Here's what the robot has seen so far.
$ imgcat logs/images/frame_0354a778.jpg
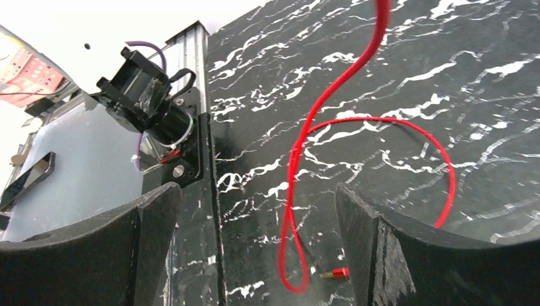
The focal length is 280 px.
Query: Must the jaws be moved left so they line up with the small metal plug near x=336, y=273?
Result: Nope
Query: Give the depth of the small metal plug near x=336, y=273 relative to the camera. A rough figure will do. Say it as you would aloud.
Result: Twenty-five centimetres
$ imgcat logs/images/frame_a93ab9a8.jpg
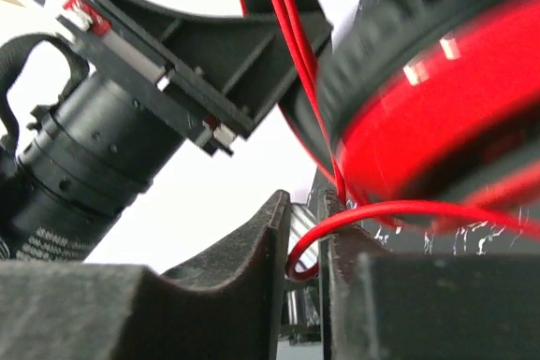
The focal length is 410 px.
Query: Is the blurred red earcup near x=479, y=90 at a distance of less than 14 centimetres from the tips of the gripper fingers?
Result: Yep
